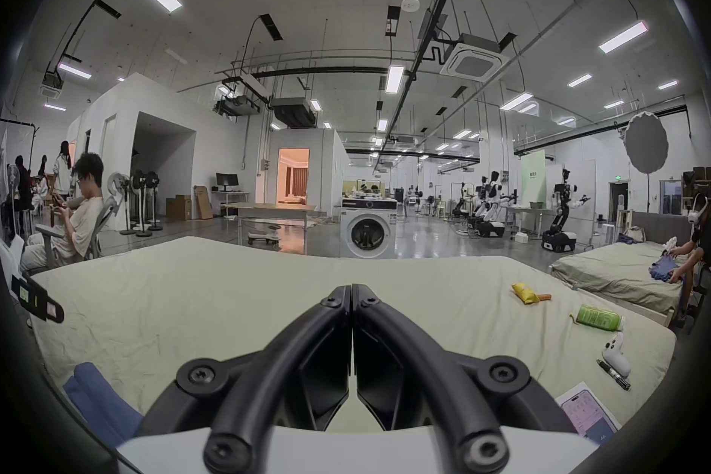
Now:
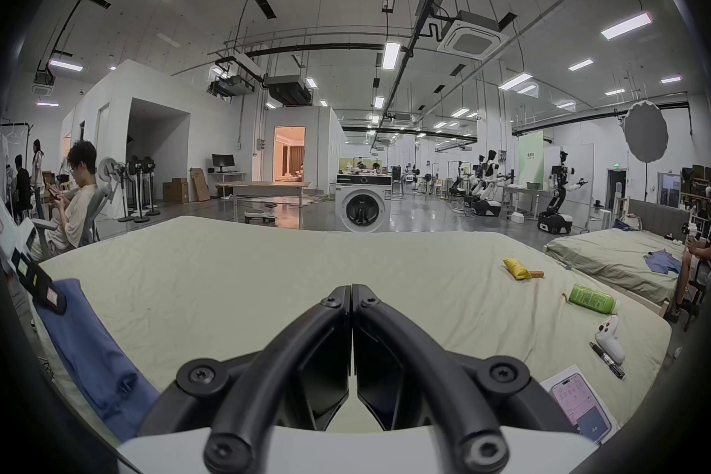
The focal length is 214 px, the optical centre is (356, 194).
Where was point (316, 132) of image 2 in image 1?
[320, 154]
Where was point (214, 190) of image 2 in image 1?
[217, 209]
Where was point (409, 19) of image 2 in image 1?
[412, 42]
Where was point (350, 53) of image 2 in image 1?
[354, 76]
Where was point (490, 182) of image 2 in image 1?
[493, 203]
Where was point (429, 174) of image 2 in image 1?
[432, 196]
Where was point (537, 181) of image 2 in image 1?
[540, 200]
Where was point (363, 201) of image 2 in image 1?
[368, 225]
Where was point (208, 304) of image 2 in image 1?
[218, 332]
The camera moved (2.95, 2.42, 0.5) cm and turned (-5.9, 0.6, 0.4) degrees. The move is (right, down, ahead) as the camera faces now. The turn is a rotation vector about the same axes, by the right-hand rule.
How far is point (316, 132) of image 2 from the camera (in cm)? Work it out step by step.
In image 1: (320, 154)
Lens distortion: small
Corrected for the turn = (320, 154) rotated by (5.9, -0.6, -0.4) degrees = (316, 131)
Parallax in y = 131 - 132 = -1 px, too small to triangulate
Estimated depth: about 697.9 cm
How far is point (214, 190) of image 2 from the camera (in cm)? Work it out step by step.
In image 1: (217, 209)
Lens distortion: too large to triangulate
Estimated depth: about 541.6 cm
